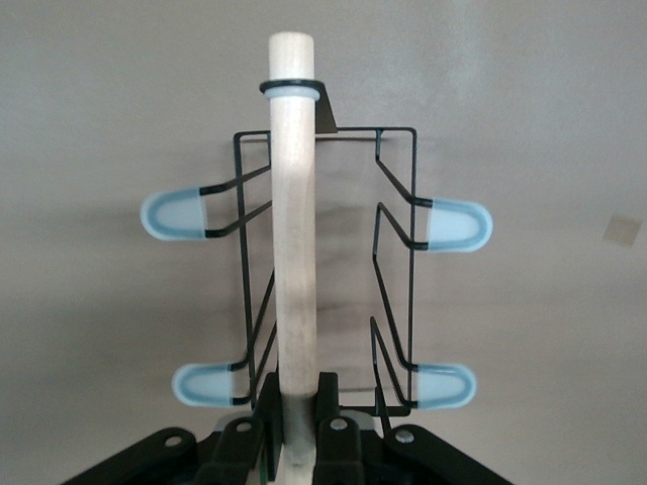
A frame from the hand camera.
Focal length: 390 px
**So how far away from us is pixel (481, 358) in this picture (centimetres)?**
~36.7 centimetres

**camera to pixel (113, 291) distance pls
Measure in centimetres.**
~34.0 centimetres

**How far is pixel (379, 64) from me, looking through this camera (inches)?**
~12.0 inches

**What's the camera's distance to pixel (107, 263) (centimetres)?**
~33.4 centimetres

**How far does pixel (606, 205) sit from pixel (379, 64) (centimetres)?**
~22.9 centimetres

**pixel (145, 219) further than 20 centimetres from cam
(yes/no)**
no

